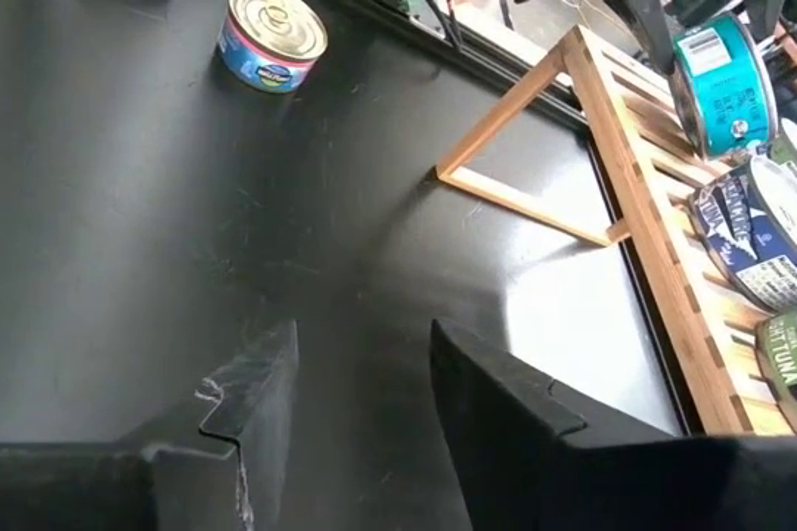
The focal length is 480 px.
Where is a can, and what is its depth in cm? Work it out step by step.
Pixel: (273, 36)
Edge pixels: (219, 46), (325, 46)
Span in pixels = 325 − 219 = 106 px
Real span ≈ 8.7 cm
Depth = focal length × real span ÷ span in pixels = 480 × 8.7 ÷ 106 = 39.4 cm
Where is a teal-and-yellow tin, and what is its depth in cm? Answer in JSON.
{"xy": [722, 90], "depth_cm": 26.8}
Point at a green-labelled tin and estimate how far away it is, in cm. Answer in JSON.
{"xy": [771, 334], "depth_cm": 22.6}
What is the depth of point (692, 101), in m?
0.278
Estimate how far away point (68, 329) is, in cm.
25.2
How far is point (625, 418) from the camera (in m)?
0.064
